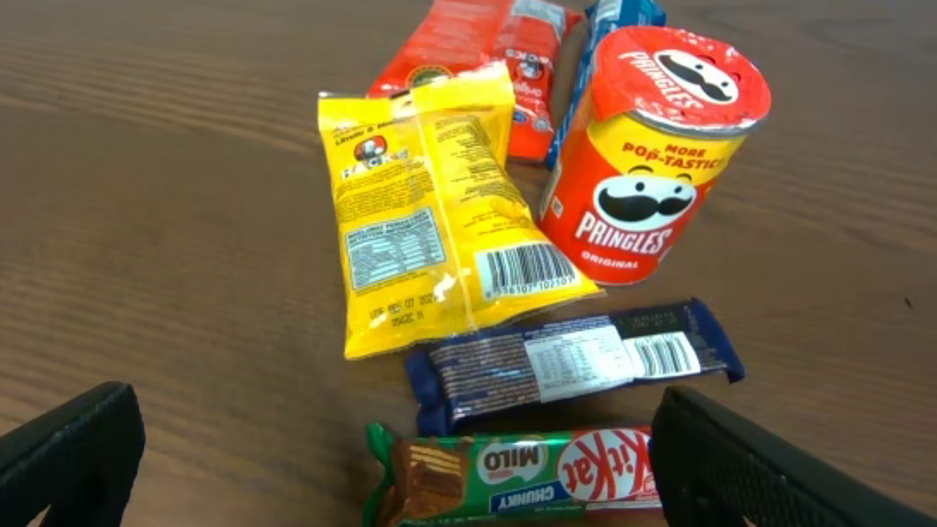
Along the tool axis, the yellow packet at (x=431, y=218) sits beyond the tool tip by fifteen centimetres.
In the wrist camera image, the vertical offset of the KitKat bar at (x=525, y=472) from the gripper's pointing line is nine centimetres down.
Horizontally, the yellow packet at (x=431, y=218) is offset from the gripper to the right.
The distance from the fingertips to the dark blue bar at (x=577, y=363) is fifteen centimetres.
